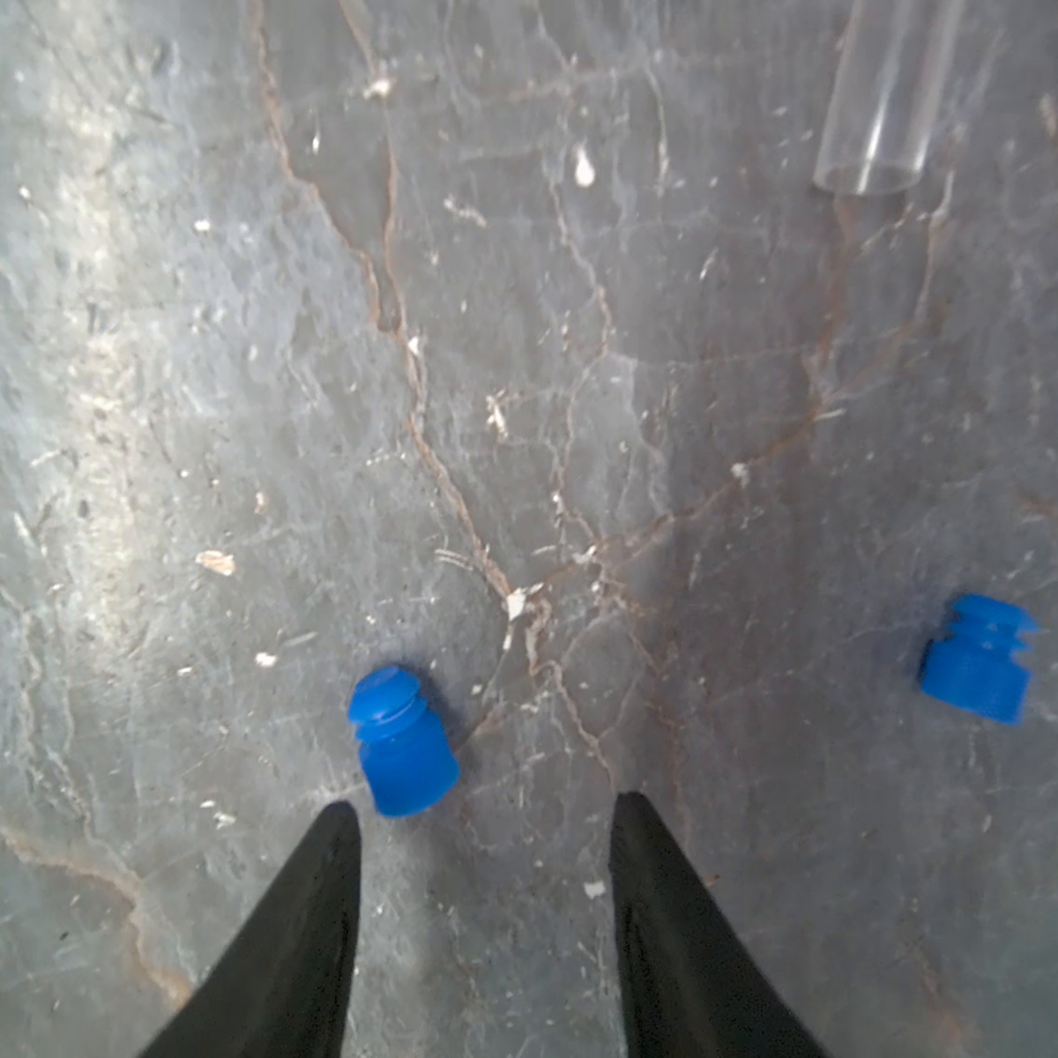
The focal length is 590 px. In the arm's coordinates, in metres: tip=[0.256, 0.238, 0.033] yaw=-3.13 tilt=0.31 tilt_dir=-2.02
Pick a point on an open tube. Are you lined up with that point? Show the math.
Open tube: at (872, 118)
Spot straight below the gripper: (464, 763)
Error right in the picture: about 0.069 m
Error up in the picture: about 0.110 m
Picture right, in the arm's axes = (cos(yaw), sin(yaw)) = (cos(-3.13), sin(-3.13)) = (-1.000, -0.012)
Picture up, in the arm's axes = (-sin(yaw), cos(yaw)) = (0.012, -1.000)
Move = error right * picture right + error up * picture up = 0.069 * (-1.000, -0.012) + 0.110 * (0.012, -1.000) = (-0.068, -0.111) m
Goal = tip + move = (0.256, 0.238) + (-0.068, -0.111) = (0.188, 0.127) m
Length of the move = sqrt((-0.068)^2 + (-0.111)^2) = 0.130 m
Lined up (within 0.02 m)? 0.130 >= 0.02, so no
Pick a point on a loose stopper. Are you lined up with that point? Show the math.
Loose stopper: at (404, 741)
Spot straight below the gripper: (464, 763)
Error right in the picture: about -0.012 m
Error up in the picture: about 0.009 m
Picture right, in the arm's axes = (cos(yaw), sin(yaw)) = (cos(-3.13), sin(-3.13)) = (-1.000, -0.012)
Picture up, in the arm's axes = (-sin(yaw), cos(yaw)) = (0.012, -1.000)
Move = error right * picture right + error up * picture up = -0.012 * (-1.000, -0.012) + 0.009 * (0.012, -1.000) = (0.012, -0.009) m
Goal = tip + move = (0.256, 0.238) + (0.012, -0.009) = (0.268, 0.229) m
Length of the move = sqrt(0.012^2 + (-0.009)^2) = 0.015 m
Lined up (within 0.02 m)? 0.015 < 0.02, so yes
